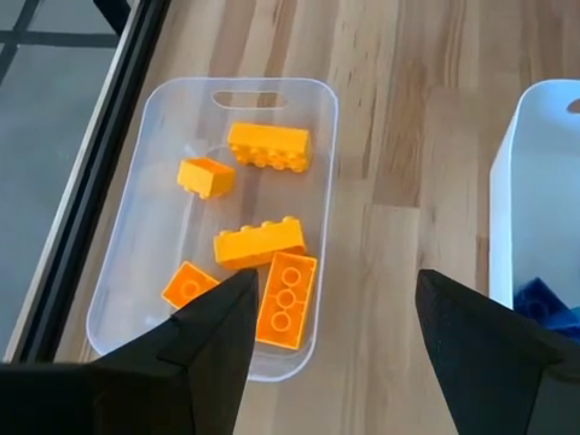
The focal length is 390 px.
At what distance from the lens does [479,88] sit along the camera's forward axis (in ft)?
1.101

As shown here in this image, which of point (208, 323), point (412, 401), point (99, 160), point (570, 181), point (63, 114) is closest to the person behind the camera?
point (208, 323)

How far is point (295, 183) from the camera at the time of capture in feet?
1.099

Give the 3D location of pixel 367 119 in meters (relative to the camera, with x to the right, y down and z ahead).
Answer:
(0.069, -0.087, 0.345)

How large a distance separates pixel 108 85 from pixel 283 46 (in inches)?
6.96

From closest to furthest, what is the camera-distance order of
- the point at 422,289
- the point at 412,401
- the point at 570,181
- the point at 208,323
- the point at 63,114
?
the point at 208,323
the point at 422,289
the point at 412,401
the point at 570,181
the point at 63,114

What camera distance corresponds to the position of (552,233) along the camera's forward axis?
0.930 ft

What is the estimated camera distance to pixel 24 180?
1.470m

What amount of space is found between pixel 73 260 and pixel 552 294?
36.8 cm

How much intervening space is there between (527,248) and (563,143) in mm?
86

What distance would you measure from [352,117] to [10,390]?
339mm

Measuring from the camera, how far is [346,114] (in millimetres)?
351

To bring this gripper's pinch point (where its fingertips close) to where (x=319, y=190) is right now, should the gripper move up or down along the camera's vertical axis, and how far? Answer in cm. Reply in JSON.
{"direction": "up", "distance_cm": 4.3}

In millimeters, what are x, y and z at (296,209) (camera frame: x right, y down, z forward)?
(6, -6, 327)

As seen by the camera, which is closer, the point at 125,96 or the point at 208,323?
the point at 208,323

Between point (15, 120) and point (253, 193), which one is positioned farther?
point (15, 120)

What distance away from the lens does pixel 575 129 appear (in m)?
0.274

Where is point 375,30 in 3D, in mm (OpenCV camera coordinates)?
(83, -181, 375)

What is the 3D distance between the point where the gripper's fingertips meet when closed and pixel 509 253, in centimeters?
17.4

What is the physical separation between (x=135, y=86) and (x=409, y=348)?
0.350 meters

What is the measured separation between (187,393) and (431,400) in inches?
10.14

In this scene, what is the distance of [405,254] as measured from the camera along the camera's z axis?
0.300 metres

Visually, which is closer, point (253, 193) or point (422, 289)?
point (422, 289)

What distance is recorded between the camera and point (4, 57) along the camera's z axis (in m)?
1.702

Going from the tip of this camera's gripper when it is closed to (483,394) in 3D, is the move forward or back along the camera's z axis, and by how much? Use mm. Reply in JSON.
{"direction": "back", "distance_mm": 35}

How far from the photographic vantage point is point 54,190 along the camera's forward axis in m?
1.430

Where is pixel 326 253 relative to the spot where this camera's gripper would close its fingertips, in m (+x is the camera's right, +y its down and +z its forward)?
(0.014, 0.008, 0.202)
